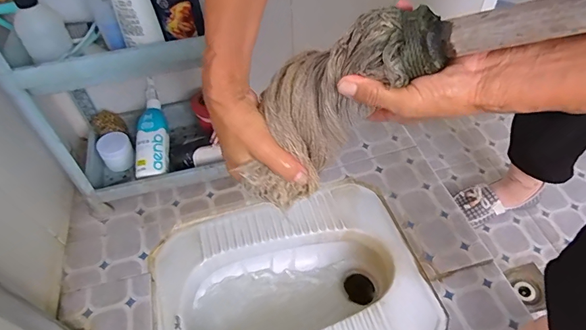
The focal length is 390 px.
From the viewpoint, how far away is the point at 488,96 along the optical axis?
11.98 inches

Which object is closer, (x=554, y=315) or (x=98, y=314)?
(x=554, y=315)

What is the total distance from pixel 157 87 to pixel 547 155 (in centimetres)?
84.9

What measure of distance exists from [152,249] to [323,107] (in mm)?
583

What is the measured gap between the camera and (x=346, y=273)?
869 mm

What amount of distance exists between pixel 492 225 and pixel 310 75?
72.5 centimetres

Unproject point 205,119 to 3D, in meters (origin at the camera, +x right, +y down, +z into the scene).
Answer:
(-0.199, -0.103, 0.890)

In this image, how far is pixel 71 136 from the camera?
95.6 centimetres

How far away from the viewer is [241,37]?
37.3 centimetres

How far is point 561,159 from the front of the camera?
780 millimetres

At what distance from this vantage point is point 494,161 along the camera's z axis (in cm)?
100.5

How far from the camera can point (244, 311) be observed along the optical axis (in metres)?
0.81

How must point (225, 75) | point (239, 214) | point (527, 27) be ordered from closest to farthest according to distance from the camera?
1. point (527, 27)
2. point (225, 75)
3. point (239, 214)

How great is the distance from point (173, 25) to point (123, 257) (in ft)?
1.53

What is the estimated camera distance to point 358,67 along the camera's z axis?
32.5 cm

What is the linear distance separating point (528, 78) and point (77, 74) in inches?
23.22

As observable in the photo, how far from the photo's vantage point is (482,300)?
687 mm

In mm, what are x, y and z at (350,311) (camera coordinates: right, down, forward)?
(119, 302, 807)

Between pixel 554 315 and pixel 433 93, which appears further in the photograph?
pixel 554 315

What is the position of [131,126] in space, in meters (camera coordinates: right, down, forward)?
(-0.393, -0.093, 0.952)

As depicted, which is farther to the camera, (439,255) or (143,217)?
(143,217)

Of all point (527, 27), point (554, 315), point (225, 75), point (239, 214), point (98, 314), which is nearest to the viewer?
point (527, 27)

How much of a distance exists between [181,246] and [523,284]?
28.16 inches
